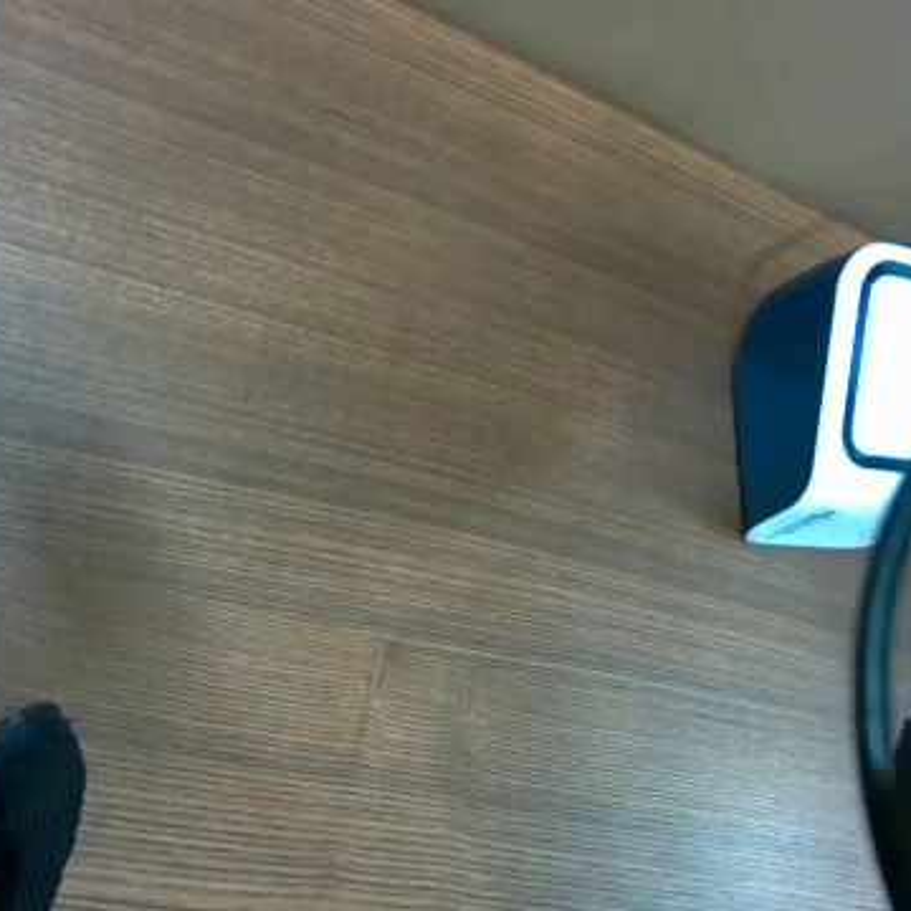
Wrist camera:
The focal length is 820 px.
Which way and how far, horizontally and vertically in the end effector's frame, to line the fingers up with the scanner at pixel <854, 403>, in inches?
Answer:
right: 5.8; down: 2.1
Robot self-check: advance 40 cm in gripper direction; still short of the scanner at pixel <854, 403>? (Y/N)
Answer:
N
